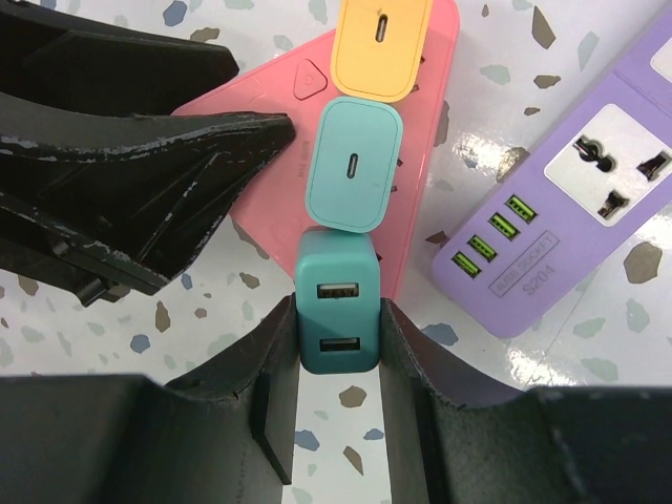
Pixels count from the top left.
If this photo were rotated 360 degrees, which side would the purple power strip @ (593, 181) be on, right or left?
right
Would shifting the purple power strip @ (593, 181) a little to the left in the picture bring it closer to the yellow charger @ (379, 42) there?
yes
